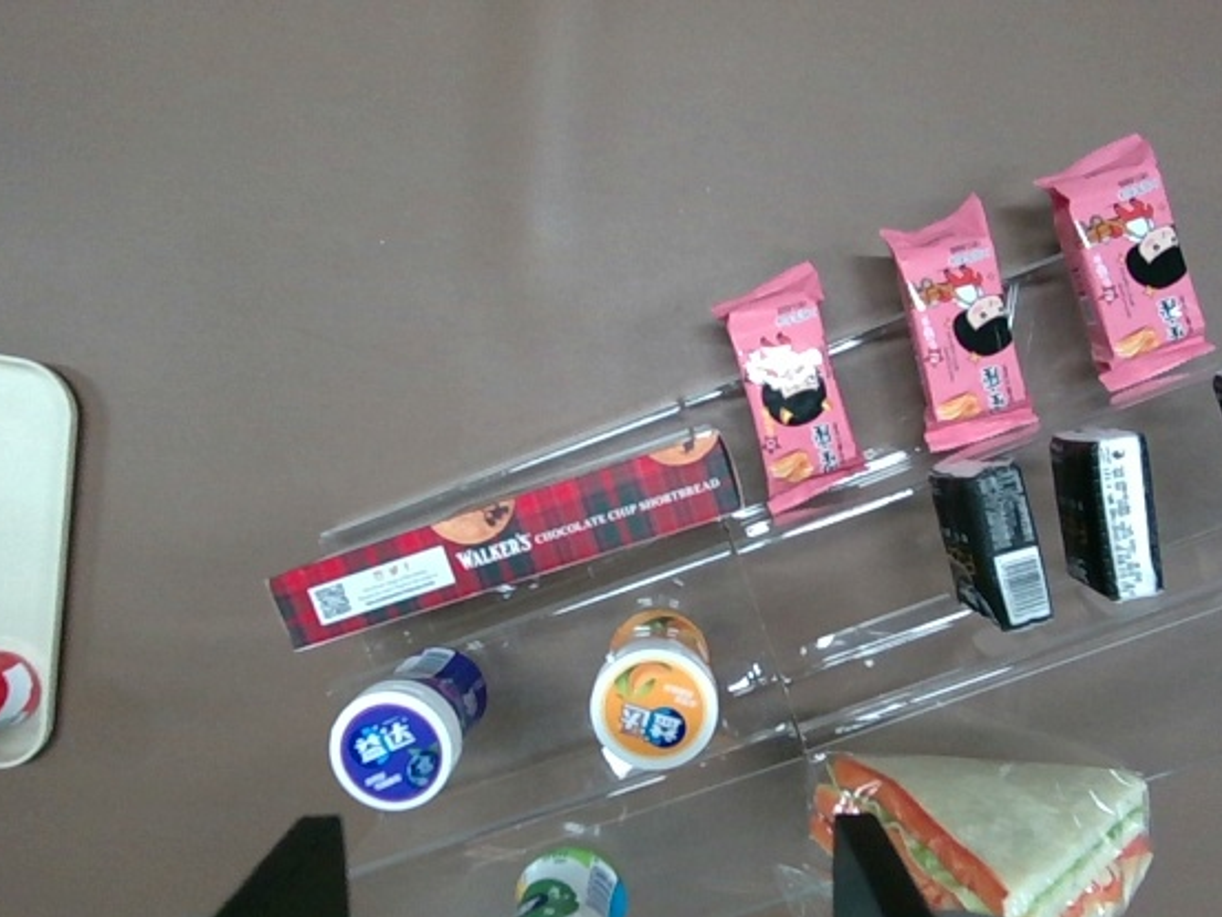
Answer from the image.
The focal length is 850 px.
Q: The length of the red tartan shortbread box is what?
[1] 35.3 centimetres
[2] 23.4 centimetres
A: [2]
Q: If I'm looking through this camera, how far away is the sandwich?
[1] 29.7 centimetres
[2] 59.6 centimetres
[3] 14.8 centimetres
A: [1]
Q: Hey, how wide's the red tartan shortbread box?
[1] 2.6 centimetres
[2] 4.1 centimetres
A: [2]
